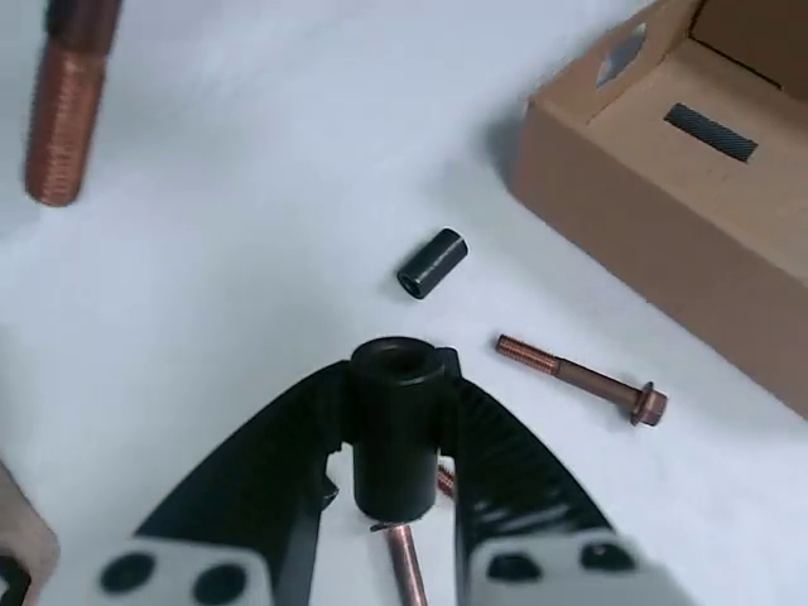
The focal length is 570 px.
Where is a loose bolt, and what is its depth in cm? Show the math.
Position in the image: (581, 380)
Edges: (522, 364), (664, 411)
Size in pixels = sqrt((664 - 522)^2 + (411 - 364)^2) = 150 px
Physical size ≈ 6.1 cm
Distance = focal length * physical size / size in pixels = 570 * 6.1 / 150 = 23.2 cm
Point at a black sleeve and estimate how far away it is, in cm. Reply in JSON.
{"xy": [398, 423], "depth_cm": 12.4}
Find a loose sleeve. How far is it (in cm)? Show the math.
Position in the image: (432, 264)
Edges: (404, 290), (459, 235)
Size in pixels = sqrt((459 - 404)^2 + (290 - 235)^2) = 78 px
Physical size ≈ 3.7 cm
Distance = focal length * physical size / size in pixels = 570 * 3.7 / 78 = 27.0 cm
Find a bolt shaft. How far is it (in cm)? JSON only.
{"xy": [407, 570], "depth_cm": 20.6}
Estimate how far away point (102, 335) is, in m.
0.256
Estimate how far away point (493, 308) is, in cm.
27.1
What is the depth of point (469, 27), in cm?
36.9
